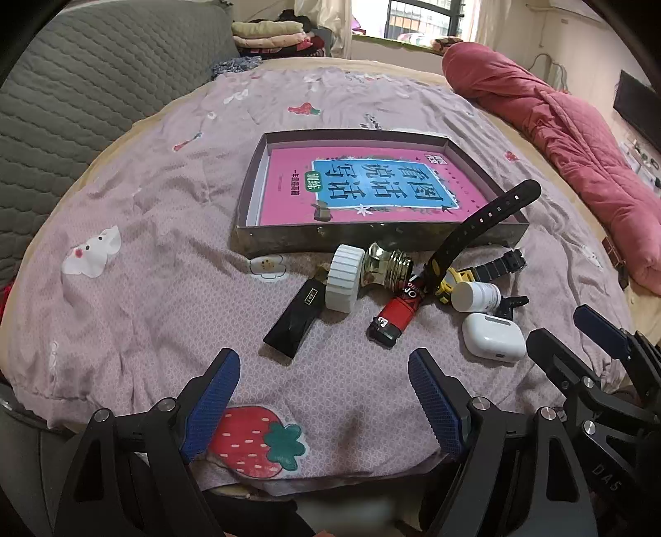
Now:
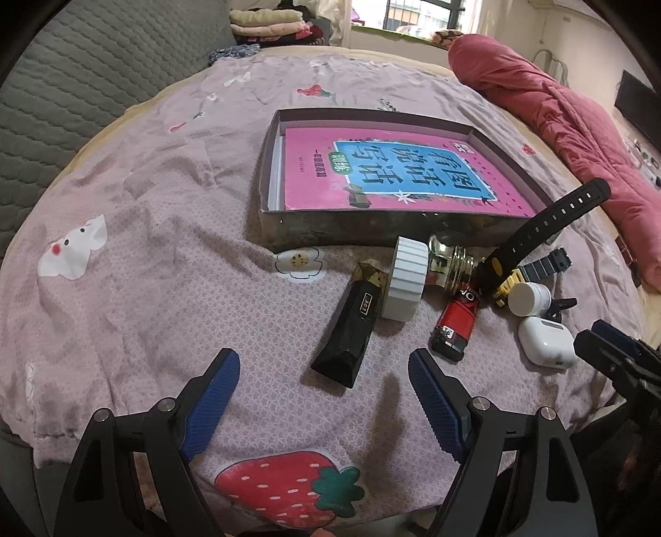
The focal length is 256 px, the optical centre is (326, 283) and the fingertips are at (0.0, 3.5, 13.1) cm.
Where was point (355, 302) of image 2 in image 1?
[300, 295]
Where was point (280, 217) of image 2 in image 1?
[250, 231]
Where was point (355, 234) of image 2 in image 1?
[311, 243]
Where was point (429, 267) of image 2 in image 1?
[365, 268]
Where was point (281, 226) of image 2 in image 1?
[252, 238]
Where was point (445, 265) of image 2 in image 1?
[378, 266]
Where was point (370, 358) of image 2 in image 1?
[315, 339]
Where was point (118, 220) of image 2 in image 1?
[130, 231]
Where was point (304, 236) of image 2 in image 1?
[271, 246]
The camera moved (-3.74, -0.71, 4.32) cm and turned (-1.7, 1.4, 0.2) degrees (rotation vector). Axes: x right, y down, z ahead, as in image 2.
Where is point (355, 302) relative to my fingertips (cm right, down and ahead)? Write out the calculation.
Match in image 1: (300, 295)
Lens distortion: small
Without the rotation = (300, 295) rotated by (1.7, -1.4, -0.2) degrees = (294, 288)
Shift in x = 294 − 355 = -61 px
Pixels from centre = 294 − 326 = -32 px
Depth = (focal length × move right − pixels from centre × move ahead) ÷ shift = (256 × (-3.74) − (-32) × 4.32) ÷ (-61) = (-957.44 − (-138.24)) ÷ (-61) = -819.2 ÷ (-61) = 13.4 cm
Right of the camera = (x − centre x) × depth ÷ focal length = (355 − 326) × 13.4 ÷ 256 = 1.5 cm
Down from the camera = (y − centre y) × depth ÷ focal length = (302 − 283) × 13.4 ÷ 256 = 1.0 cm
From the fingertips = (right, down, depth) − fingertips = (1.5, 1.0, 13.4) − (0.0, 3.5, 13.1) = (1.5, -2.5, 0.3) cm
Between the fingers? no
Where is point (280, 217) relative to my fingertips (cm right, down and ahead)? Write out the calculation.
Match in image 1: (250, 231)
Lens distortion: small
Without the rotation = (250, 231) rotated by (1.7, -1.4, -0.2) degrees = (242, 223)
Shift in x = 242 − 280 = -38 px
Pixels from centre = 242 − 326 = -84 px
Depth = (focal length × move right − pixels from centre × move ahead) ÷ shift = (256 × (-3.74) − (-84) × 4.32) ÷ (-38) = (-957.44 − (-362.88)) ÷ (-38) = -594.56 ÷ (-38) = 15.6 cm
Right of the camera ≈ -2.9 cm
Down from the camera ≈ -4.2 cm
From the fingertips = (right, down, depth) − fingertips = (-2.9, -4.2, 15.6) − (0.0, 3.5, 13.1) = (-2.9, -7.7, 2.5) cm
Between the fingers? no
